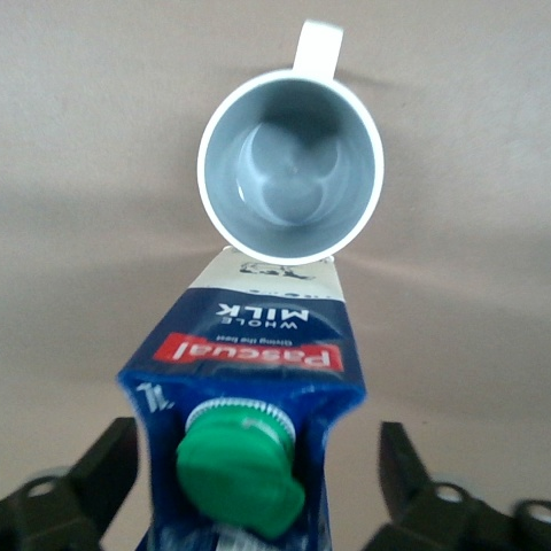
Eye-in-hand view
Q: With depth measured from the camera, does `depth(the cup) > depth(the milk)` hold?
1) no 2) yes
A: 2)
Q: To make the milk as far from the camera as the cup, which way would the milk need to move, away from the camera or toward the camera?
1) away from the camera 2) toward the camera
A: 1)
